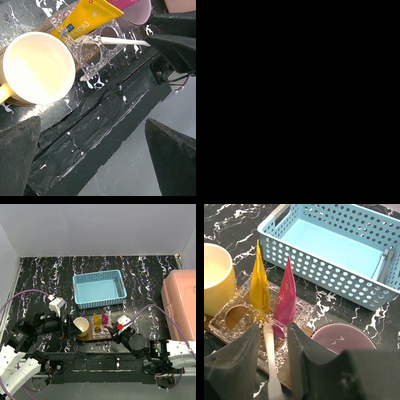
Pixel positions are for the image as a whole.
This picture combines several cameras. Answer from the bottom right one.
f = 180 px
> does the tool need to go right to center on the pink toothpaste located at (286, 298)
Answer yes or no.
yes
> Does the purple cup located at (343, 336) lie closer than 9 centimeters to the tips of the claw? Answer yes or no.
no
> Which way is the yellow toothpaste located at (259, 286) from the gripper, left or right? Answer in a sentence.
To grasp the yellow toothpaste located at (259, 286), the jaws have to slide left.
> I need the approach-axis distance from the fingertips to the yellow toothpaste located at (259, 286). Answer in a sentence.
Moving straight along its axis, the tool tip reaches the level of the yellow toothpaste located at (259, 286) after 5.7 centimeters.
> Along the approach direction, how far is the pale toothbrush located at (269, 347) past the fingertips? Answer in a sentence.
Projected onto the approach axis, the distance from the fingertips to the pale toothbrush located at (269, 347) comes to 0.8 centimeters.
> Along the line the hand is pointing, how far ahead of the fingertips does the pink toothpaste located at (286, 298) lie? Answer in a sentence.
In the pointing direction, the distance still to close between the jaws and the pink toothpaste located at (286, 298) is 4.4 centimeters.
